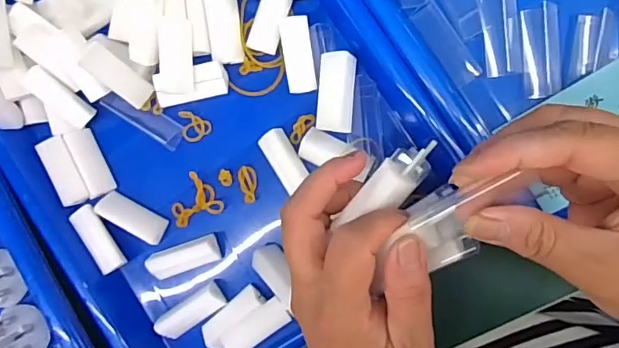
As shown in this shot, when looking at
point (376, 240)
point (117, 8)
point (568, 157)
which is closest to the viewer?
point (568, 157)

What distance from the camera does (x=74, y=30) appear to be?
0.31 meters

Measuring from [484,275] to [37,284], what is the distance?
0.922 feet

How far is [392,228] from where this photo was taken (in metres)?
0.22

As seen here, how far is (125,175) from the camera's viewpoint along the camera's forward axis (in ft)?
1.13

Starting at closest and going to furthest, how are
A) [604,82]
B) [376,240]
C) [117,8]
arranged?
[376,240] < [604,82] < [117,8]

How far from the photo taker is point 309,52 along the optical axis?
1.003 ft

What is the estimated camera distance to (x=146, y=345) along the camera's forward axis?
0.33 meters

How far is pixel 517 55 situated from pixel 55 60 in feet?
0.94

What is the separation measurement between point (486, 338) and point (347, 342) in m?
0.15

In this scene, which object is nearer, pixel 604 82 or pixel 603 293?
pixel 603 293

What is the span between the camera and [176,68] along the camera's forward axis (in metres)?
0.31

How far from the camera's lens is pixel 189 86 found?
1.023ft

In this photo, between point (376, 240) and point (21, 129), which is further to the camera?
point (21, 129)

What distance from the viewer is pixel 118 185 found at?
34.1 centimetres

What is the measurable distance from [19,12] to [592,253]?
1.127 feet

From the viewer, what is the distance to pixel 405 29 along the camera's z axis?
0.31 metres

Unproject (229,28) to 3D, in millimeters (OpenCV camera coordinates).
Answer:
(-52, -94, 321)

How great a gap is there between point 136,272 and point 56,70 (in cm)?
14.2

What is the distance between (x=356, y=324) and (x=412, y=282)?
31mm

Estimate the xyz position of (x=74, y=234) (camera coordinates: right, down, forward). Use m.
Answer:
(-0.156, 0.040, 0.330)

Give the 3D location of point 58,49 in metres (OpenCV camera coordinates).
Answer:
(-0.157, -0.078, 0.312)

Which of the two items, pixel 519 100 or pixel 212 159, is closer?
pixel 519 100
